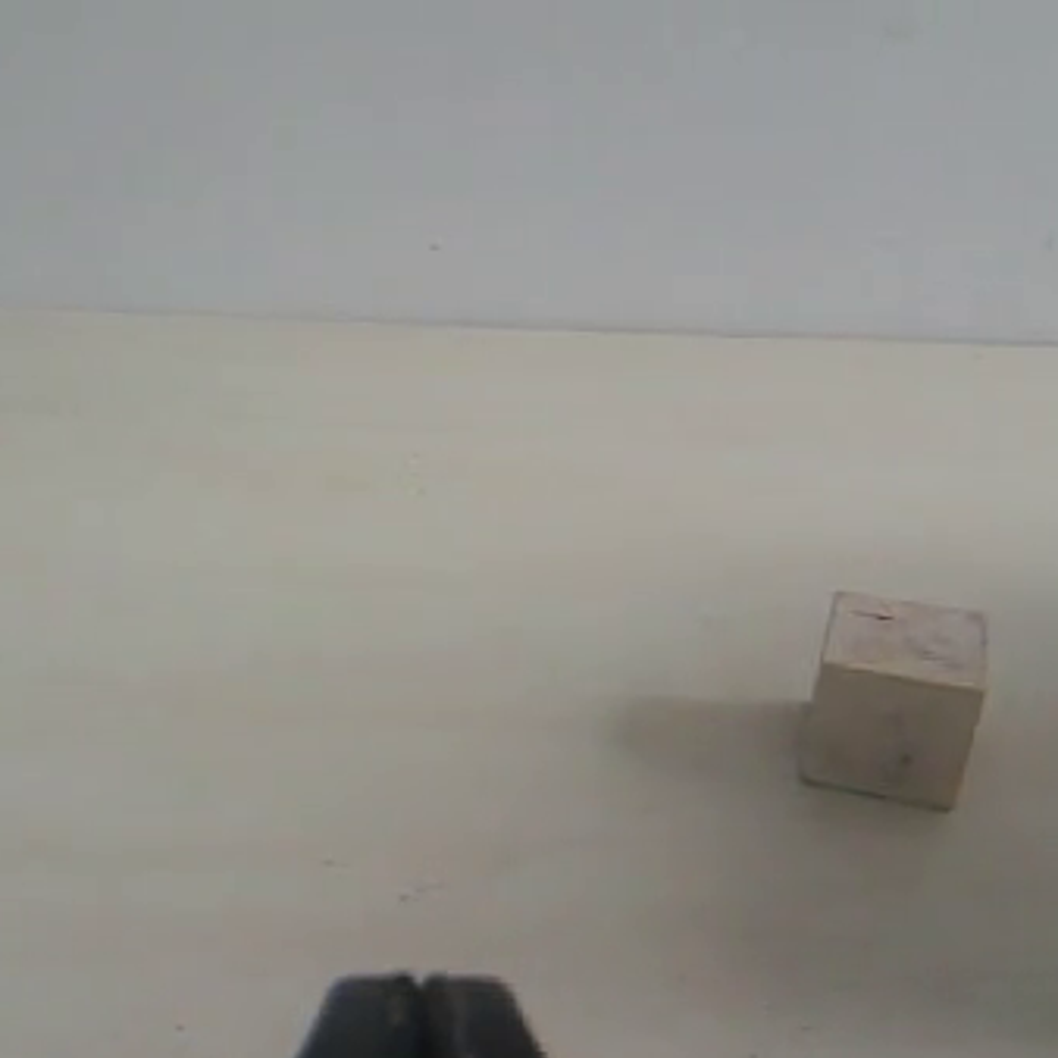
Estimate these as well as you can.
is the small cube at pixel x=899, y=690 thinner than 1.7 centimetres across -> No
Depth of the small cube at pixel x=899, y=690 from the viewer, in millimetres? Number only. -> 393
